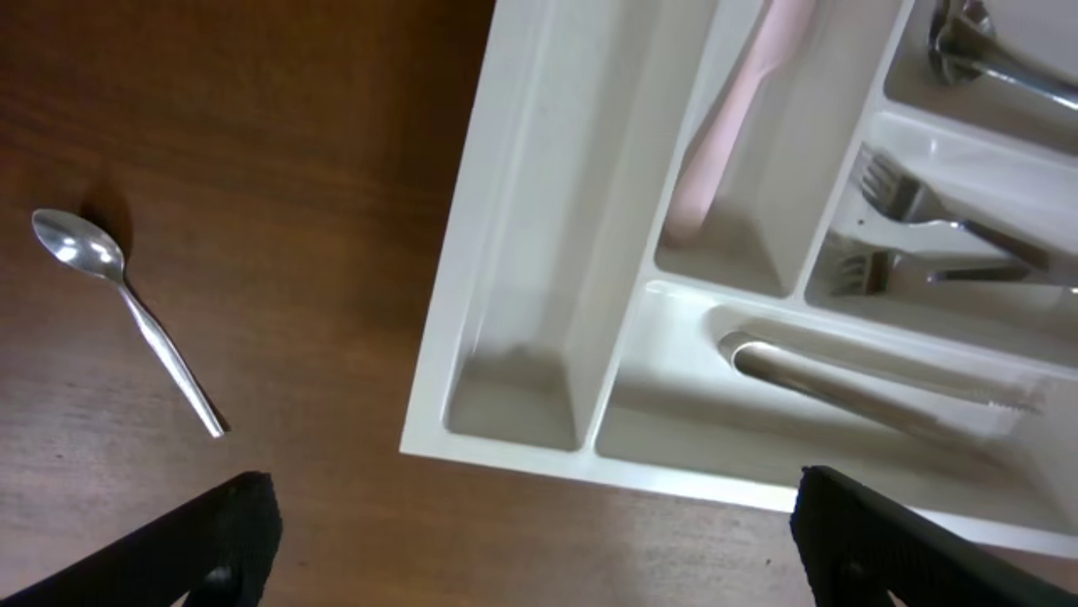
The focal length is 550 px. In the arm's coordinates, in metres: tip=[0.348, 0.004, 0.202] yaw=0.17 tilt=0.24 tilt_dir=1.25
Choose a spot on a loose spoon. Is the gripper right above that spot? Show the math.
Loose spoon: at (160, 341)
Spot straight below the gripper: (495, 272)
Error right in the picture ≈ -0.178 m
Error up in the picture ≈ -0.035 m
Picture right, in the arm's axes = (cos(yaw), sin(yaw)) = (cos(0.17), sin(0.17)) = (0.986, 0.169)
Picture up, in the arm's axes = (-sin(yaw), cos(yaw)) = (-0.169, 0.986)
Move = error right * picture right + error up * picture up = -0.178 * (0.986, 0.169) + (-0.035) * (-0.169, 0.986) = (-0.170, -0.065) m
New position = tip + move = (0.348, 0.004) + (-0.170, -0.065) = (0.178, -0.061) m
Distance to move = sqrt((-0.170)^2 + (-0.065)^2) = 0.182 m
Lined up (within 0.02 m)? 0.182 >= 0.02, so no
